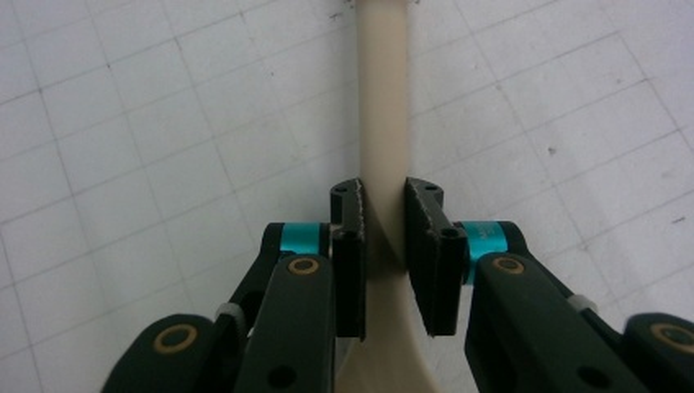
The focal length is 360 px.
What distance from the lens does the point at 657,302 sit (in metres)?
0.106

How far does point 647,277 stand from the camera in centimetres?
10.7

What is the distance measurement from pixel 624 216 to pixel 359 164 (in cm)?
8.5

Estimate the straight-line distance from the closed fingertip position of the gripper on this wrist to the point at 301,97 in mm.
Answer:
46

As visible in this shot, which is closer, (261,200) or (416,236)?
(416,236)

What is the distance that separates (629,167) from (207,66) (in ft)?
0.465

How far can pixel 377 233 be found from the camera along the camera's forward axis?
0.300 feet

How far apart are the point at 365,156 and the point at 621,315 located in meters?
0.090

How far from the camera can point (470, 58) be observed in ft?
0.392

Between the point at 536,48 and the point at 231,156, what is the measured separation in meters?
0.108

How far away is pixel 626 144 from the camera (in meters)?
0.114

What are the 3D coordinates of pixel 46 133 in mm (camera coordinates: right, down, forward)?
(-98, -20, 115)

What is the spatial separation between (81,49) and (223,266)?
8.9 cm

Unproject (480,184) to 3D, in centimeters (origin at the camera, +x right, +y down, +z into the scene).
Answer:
(4.2, -0.4, 11.2)

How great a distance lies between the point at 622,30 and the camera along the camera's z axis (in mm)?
122

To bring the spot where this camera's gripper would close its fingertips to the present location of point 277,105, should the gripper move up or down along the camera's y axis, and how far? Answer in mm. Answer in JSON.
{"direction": "up", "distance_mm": 36}

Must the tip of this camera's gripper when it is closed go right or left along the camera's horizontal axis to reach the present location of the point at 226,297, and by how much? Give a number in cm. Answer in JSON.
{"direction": "left", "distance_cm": 4.5}

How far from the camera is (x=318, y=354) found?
1.84 inches

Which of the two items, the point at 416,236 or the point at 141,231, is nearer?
the point at 416,236

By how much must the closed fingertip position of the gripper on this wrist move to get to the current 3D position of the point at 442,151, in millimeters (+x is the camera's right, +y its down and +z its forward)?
(22, -21, 1)

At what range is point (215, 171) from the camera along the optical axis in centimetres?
11.3

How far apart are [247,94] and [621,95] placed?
124 mm

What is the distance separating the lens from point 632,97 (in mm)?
117

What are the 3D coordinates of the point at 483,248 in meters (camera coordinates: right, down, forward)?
(0.028, 0.011, 0.073)
